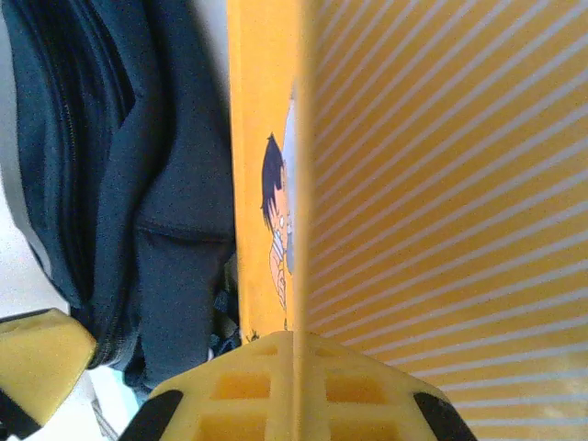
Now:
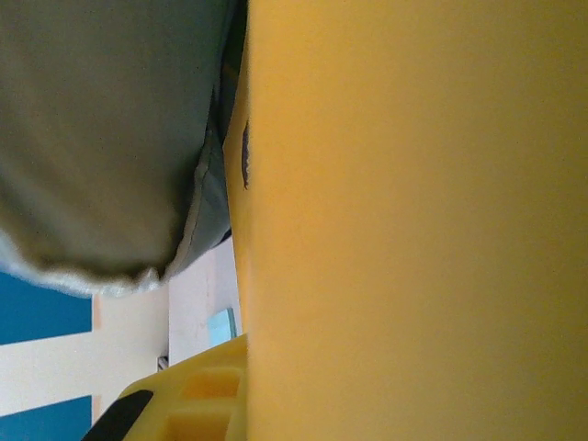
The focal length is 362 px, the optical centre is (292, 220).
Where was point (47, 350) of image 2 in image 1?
out of view
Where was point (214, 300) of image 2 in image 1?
hidden
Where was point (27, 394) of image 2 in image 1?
out of view
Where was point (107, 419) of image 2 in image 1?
on the gripper
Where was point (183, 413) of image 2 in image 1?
on the gripper
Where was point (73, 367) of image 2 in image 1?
out of view
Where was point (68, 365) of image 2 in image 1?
out of view
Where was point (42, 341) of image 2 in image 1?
out of view
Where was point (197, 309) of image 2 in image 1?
hidden
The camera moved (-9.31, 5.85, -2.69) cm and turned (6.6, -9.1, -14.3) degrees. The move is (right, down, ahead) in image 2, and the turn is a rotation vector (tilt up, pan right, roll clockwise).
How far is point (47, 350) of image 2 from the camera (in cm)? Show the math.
Same point in image 1: out of view, so can't triangulate
Estimated depth ≈ 64.0 cm
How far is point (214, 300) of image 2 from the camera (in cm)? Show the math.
Same point in image 1: hidden, so can't triangulate
Estimated depth ≈ 51.0 cm
